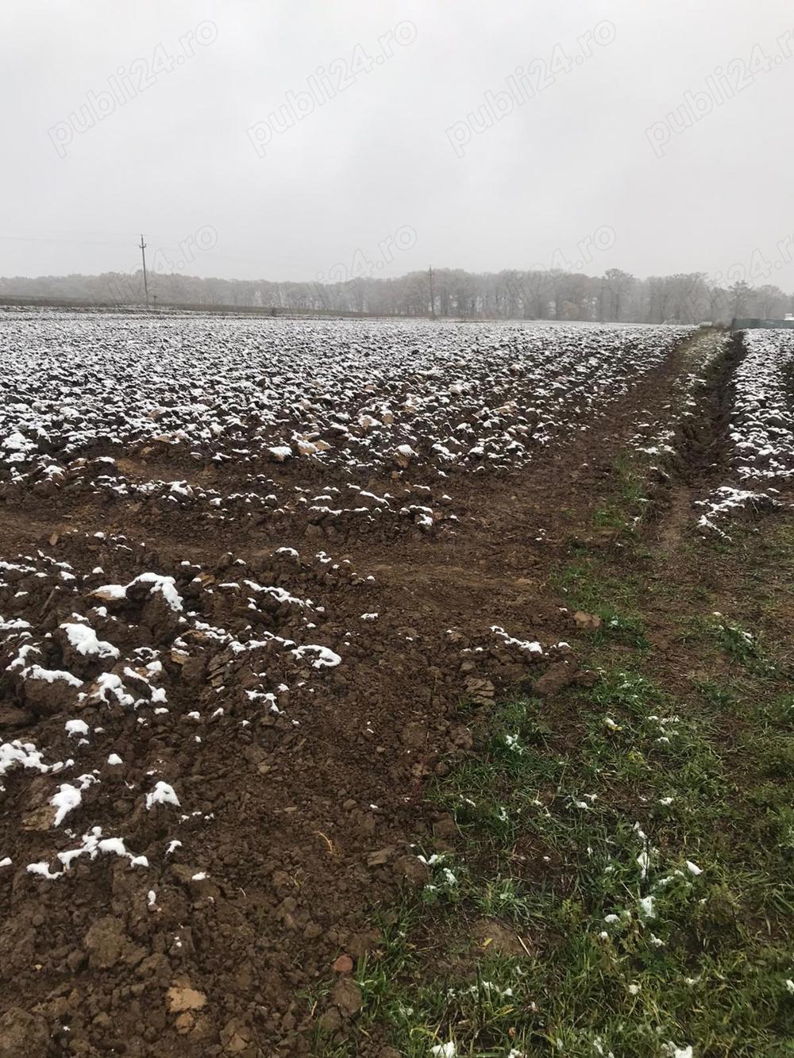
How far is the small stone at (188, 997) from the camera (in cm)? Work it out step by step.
Edges: (165, 998), (206, 999)
True size ~ 17.6 cm
Apparent size = sqrt((206 - 165)**2 + (999 - 998)**2) = 41 px
Focal length ~ 560 px
Depth = focal length * true size / apparent size = 560 * 17.6 / 41 = 240.4 cm
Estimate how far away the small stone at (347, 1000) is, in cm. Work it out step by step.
Edges: (347, 977), (347, 1017)
True size ~ 18.0 cm
Apparent size = 1017 - 977 = 40 px
Depth = focal length * true size / apparent size = 560 * 18.0 / 40 = 252.0 cm
